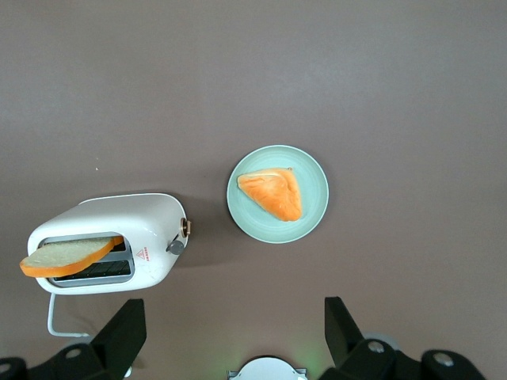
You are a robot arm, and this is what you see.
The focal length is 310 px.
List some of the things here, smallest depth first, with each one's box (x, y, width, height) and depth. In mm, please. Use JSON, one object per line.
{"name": "bread slice", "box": [20, 236, 104, 42], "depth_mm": 427}
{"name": "white toaster", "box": [28, 193, 162, 101], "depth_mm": 484}
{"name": "bread slice", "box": [238, 168, 65, 54], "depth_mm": 576}
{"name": "light green plate", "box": [227, 145, 102, 99], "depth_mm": 632}

